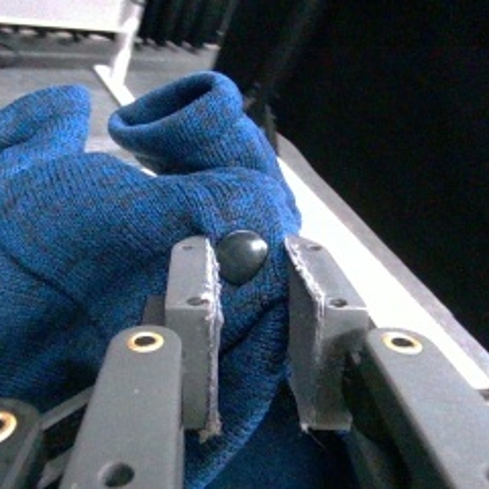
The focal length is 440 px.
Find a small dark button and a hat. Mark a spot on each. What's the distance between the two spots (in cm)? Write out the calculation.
Small dark button: at (241, 253), depth ~ 10.1 cm
Hat: at (62, 265), depth ~ 10.6 cm
Offset across the image ~ 4.3 cm
Depth offset = 10.6 - 10.1 = 0.5 cm
Distance = sqrt(offset across the image**2 + depth offset**2) = sqrt(4.3**2 + 0.5**2) = 4.3 cm
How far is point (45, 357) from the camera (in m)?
0.111
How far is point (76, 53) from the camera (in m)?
2.077
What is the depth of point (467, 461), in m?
0.049
